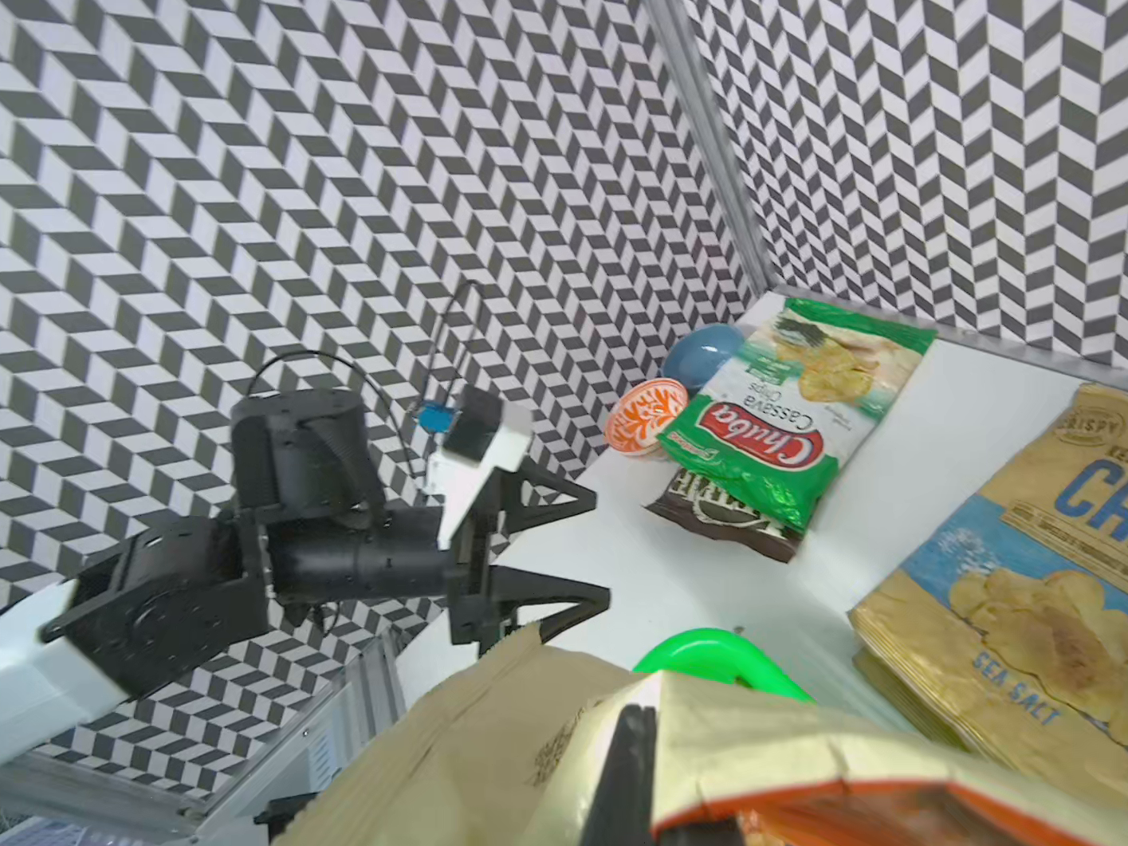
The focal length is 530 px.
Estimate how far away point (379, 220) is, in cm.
54.9
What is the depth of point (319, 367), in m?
0.57
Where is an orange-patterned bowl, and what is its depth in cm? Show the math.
Position in the image: (654, 402)
Edge pixels: (620, 450), (669, 378)
Size in the image = sqrt((669 - 620)**2 + (450 - 378)**2) = 87 px
Physical size ~ 10.5 cm
Depth = focal length * physical size / size in the image = 530 * 10.5 / 87 = 64.0 cm
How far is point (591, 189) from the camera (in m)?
0.66
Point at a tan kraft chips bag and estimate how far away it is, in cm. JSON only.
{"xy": [1116, 621], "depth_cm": 34.5}
